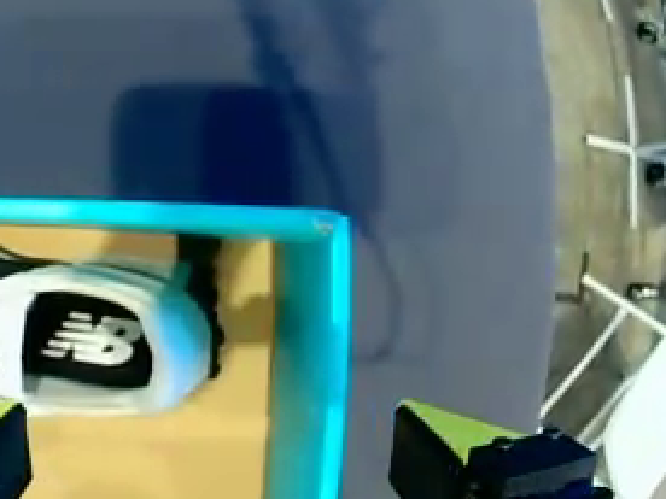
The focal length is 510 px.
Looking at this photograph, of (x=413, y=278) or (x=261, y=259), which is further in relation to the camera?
(x=413, y=278)

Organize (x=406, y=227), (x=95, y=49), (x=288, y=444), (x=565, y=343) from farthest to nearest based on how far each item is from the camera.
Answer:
1. (x=565, y=343)
2. (x=406, y=227)
3. (x=95, y=49)
4. (x=288, y=444)

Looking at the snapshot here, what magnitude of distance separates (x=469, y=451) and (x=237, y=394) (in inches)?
10.61

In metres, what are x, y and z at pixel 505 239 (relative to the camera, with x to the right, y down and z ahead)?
(0.140, -0.006, 0.395)

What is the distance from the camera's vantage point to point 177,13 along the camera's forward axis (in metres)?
0.322

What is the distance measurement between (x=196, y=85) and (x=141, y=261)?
0.126 m

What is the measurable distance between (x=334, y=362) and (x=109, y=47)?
26.2 centimetres

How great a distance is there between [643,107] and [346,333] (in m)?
1.704

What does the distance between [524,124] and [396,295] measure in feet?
0.589

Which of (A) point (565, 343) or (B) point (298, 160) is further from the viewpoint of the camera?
(A) point (565, 343)

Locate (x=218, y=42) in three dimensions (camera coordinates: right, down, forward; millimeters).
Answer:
(-76, -146, 330)

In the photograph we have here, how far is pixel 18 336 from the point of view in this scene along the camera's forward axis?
0.202 meters

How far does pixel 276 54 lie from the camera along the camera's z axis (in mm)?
342

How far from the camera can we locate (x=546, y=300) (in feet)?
1.343

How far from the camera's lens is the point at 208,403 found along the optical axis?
33.2 cm

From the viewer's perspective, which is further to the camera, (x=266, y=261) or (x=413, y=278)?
(x=413, y=278)

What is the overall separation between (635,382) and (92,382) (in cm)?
103.2

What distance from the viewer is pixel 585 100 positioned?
4.492ft

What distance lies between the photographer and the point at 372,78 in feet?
1.185

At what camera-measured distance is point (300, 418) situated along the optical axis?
0.854ft

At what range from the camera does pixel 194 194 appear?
33.0 centimetres

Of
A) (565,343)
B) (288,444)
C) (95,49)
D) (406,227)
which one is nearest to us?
(288,444)

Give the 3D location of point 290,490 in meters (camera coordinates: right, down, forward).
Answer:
(-0.018, 0.139, 0.271)
